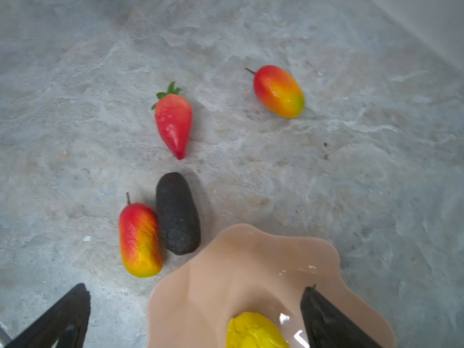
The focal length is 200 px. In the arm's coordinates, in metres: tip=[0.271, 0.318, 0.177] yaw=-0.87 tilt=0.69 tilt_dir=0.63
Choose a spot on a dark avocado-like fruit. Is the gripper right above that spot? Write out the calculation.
Dark avocado-like fruit: pixel (177, 212)
Going straight down, the gripper lands at: (196, 257)
Offset right in the picture ≈ -0.022 m
Offset up in the picture ≈ 0.045 m
Picture right, in the arm's axes = (cos(yaw), sin(yaw)) = (cos(-0.87), sin(-0.87)) = (0.645, -0.764)
Picture up, in the arm's axes = (-sin(yaw), cos(yaw)) = (0.764, 0.645)
Move = offset right * picture right + offset up * picture up = -0.022 * (0.645, -0.764) + 0.045 * (0.764, 0.645) = (0.020, 0.046) m
New position = tip + move = (0.271, 0.318) + (0.020, 0.046) = (0.291, 0.364) m
Distance to move = sqrt(0.020^2 + 0.046^2) = 0.050 m
Lined up (within 0.02 m)? 0.050 >= 0.02, so no
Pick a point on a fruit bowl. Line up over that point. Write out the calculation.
Fruit bowl: pixel (252, 272)
Going straight down, the gripper lands at: (196, 257)
Offset right in the picture ≈ 0.070 m
Offset up in the picture ≈ -0.022 m
Picture right, in the arm's axes = (cos(yaw), sin(yaw)) = (cos(-0.87), sin(-0.87)) = (0.645, -0.764)
Picture up, in the arm's axes = (-sin(yaw), cos(yaw)) = (0.764, 0.645)
Move = offset right * picture right + offset up * picture up = 0.070 * (0.645, -0.764) + (-0.022) * (0.764, 0.645) = (0.028, -0.068) m
New position = tip + move = (0.271, 0.318) + (0.028, -0.068) = (0.299, 0.250) m
Distance to move = sqrt(0.028^2 + (-0.068)^2) = 0.074 m
Lined up before moving (within 0.02 m)? 0.074 >= 0.02, so no
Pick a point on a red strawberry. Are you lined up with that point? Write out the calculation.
Red strawberry: pixel (173, 108)
Going straight down, the gripper lands at: (196, 257)
Offset right in the picture ≈ -0.028 m
Offset up in the picture ≈ 0.157 m
Picture right, in the arm's axes = (cos(yaw), sin(yaw)) = (cos(-0.87), sin(-0.87)) = (0.645, -0.764)
Picture up, in the arm's axes = (-sin(yaw), cos(yaw)) = (0.764, 0.645)
Move = offset right * picture right + offset up * picture up = -0.028 * (0.645, -0.764) + 0.157 * (0.764, 0.645) = (0.102, 0.123) m
New position = tip + move = (0.271, 0.318) + (0.102, 0.123) = (0.373, 0.441) m
Distance to move = sqrt(0.102^2 + 0.123^2) = 0.160 m
Lined up (within 0.02 m)? 0.160 >= 0.02, so no
